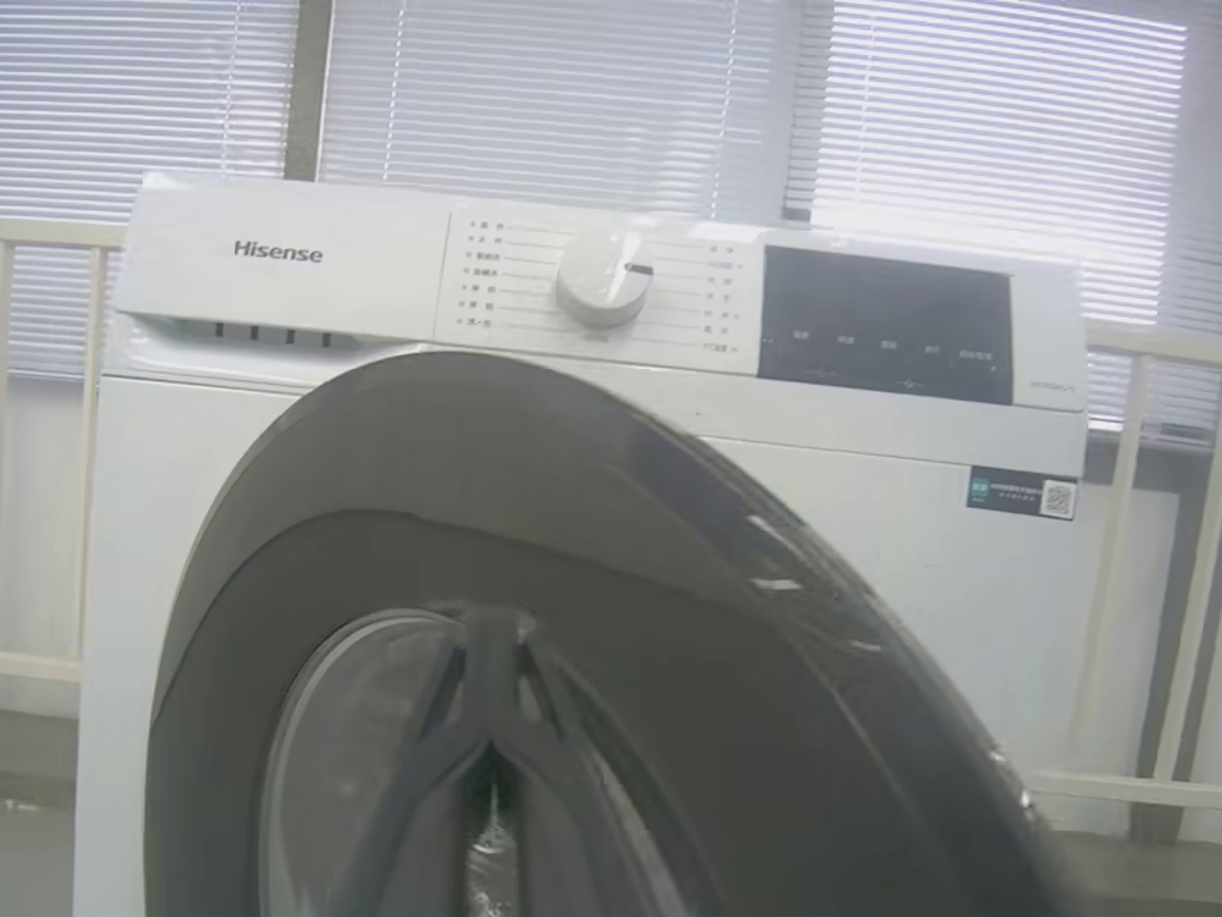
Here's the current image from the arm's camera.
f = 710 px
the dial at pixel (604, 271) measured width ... 57 mm
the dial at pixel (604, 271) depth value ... 415 mm
